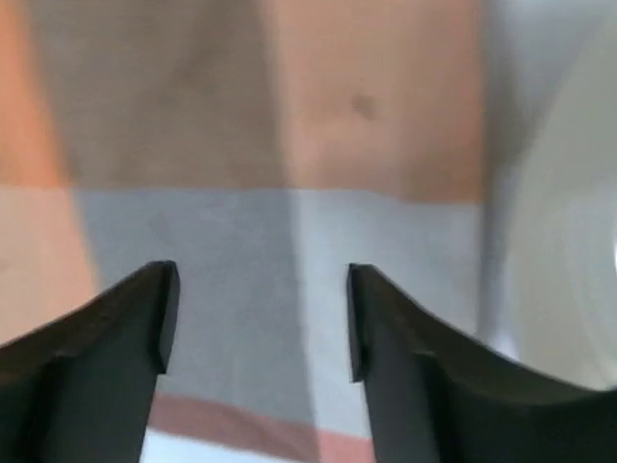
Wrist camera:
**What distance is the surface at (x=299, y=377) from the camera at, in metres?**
approx. 0.222 metres

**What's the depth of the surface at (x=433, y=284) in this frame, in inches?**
approx. 7.2 inches

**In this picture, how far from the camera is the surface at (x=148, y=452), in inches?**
approx. 11.4 inches

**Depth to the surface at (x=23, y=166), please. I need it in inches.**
approx. 8.8 inches

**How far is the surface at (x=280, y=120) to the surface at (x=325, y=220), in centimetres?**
approx. 3.7 centimetres

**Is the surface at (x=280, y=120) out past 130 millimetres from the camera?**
yes

